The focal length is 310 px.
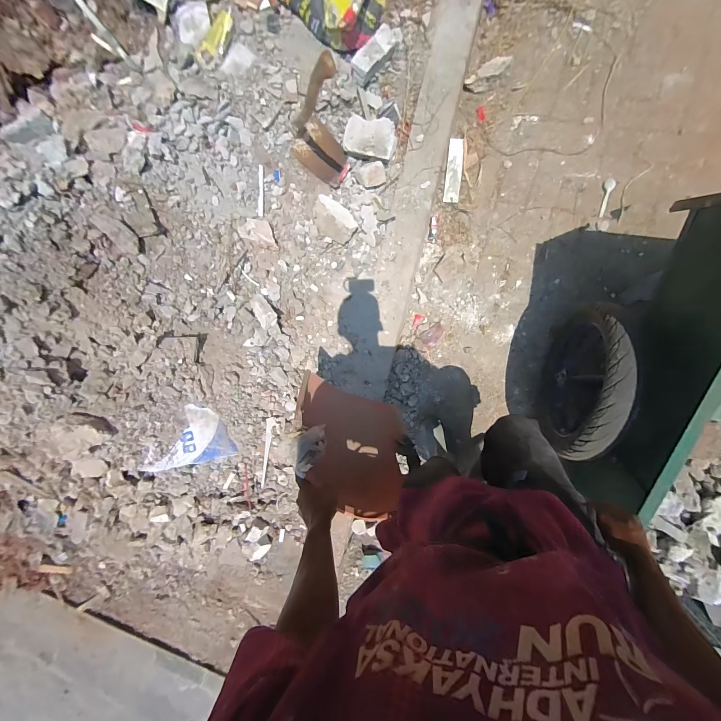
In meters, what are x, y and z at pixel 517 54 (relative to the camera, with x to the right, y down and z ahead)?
(0.621, -1.212, 1.231)

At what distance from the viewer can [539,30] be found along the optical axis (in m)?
1.21

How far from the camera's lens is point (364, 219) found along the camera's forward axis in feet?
4.08

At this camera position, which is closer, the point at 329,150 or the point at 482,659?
the point at 482,659

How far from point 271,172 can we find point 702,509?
179.2 cm

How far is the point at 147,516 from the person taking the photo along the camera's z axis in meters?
1.40

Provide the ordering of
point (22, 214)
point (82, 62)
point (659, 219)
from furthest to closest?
point (82, 62), point (659, 219), point (22, 214)

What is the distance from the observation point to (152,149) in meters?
1.15

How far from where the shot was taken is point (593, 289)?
119.5 centimetres

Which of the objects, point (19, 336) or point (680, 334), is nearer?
point (680, 334)

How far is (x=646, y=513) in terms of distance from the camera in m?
0.69

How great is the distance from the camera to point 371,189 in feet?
4.12

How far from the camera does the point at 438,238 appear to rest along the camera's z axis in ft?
4.35

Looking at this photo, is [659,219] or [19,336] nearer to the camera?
[19,336]

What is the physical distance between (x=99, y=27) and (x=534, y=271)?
6.718ft

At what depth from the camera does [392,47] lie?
4.055 feet

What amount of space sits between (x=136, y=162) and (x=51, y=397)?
0.90 metres

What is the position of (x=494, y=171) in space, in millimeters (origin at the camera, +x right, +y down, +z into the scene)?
(544, -767, 1260)

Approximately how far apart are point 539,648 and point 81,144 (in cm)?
176.4

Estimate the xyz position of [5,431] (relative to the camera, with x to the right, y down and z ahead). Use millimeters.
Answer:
(-1285, 257, 1125)

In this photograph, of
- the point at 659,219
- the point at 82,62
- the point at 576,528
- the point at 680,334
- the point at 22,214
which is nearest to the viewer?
the point at 576,528

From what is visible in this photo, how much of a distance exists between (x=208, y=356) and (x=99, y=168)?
0.78 meters

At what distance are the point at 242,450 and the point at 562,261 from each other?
1.50m
